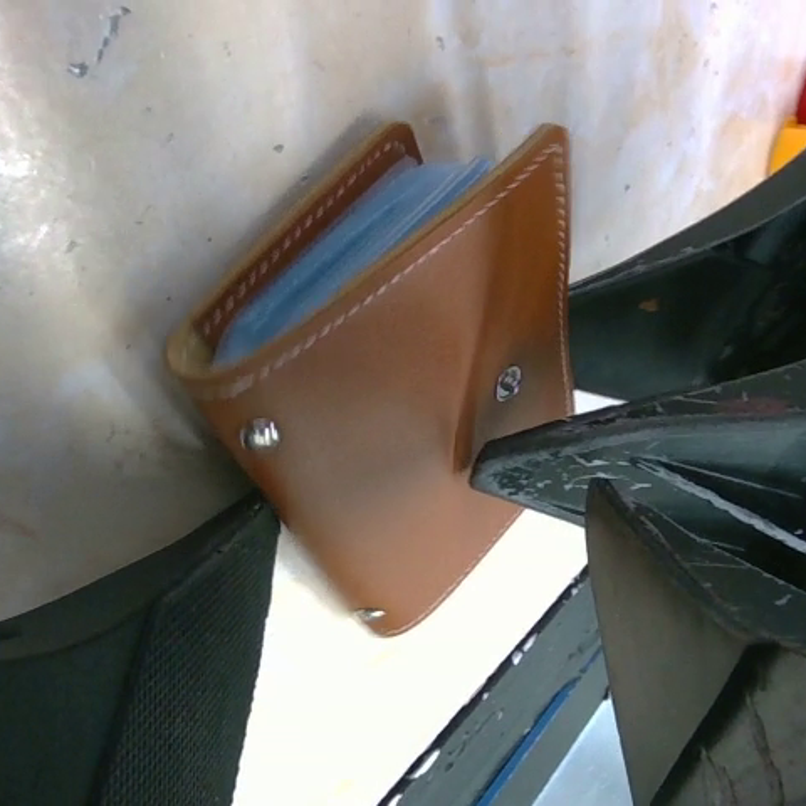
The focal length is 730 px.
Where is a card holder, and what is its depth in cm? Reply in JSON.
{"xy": [355, 407], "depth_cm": 13.2}
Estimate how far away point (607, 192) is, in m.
0.232
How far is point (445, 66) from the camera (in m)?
0.154
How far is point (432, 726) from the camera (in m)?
0.254
